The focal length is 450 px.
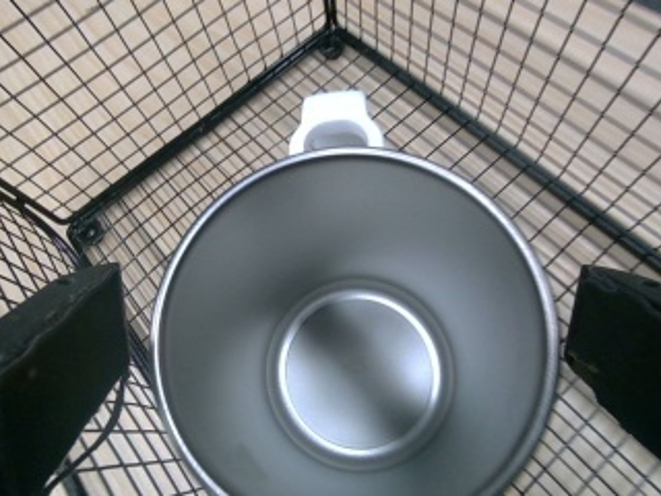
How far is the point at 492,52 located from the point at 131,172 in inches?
8.42

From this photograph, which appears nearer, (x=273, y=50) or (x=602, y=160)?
(x=602, y=160)

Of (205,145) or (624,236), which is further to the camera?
(205,145)

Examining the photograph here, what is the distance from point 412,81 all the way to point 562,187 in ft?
0.321

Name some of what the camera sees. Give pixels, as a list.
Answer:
- shiny steel cup (354, 333)

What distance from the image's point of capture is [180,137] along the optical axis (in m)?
0.252

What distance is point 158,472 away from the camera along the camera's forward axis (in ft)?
0.635

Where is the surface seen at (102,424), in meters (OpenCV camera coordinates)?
(-0.105, 0.081, 0.200)

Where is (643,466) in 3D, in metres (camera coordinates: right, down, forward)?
(0.119, 0.083, 0.177)

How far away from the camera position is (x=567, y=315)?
7.85 inches

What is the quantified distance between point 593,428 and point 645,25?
0.718 ft

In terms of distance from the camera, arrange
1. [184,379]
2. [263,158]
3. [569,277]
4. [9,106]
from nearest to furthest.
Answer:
[184,379] < [569,277] < [263,158] < [9,106]

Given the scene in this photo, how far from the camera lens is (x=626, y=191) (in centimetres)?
20.6

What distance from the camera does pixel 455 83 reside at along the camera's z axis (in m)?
0.251

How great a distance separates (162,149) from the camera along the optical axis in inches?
9.79

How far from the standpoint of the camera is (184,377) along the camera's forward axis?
92 millimetres

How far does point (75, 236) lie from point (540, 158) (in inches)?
9.64

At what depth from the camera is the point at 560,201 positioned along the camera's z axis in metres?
0.222
